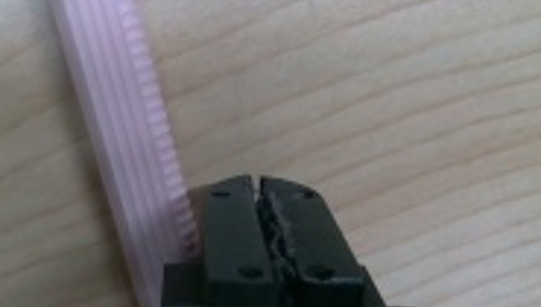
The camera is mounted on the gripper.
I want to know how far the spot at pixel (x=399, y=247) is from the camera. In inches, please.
4.8 inches
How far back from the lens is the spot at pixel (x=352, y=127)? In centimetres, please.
11.5 centimetres
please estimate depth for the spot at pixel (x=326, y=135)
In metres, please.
0.113 metres
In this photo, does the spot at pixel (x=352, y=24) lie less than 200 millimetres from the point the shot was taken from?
Yes
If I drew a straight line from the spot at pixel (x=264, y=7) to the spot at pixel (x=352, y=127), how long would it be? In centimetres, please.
2.6 centimetres
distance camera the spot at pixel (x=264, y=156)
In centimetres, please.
11.0 centimetres
